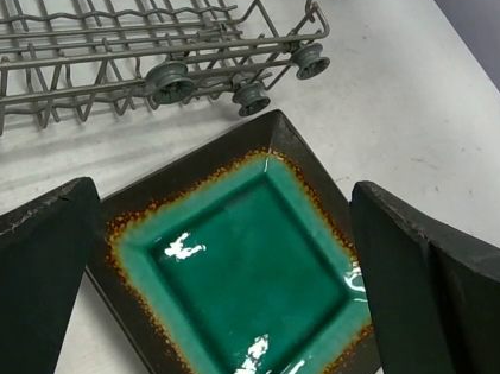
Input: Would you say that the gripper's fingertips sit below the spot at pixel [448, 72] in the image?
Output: Yes.
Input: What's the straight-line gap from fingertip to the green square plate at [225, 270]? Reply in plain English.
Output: From the fingertips, the distance to the green square plate comes to 20.1 cm.
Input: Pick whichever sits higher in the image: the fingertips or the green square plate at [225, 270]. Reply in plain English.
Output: The fingertips are higher in the image.
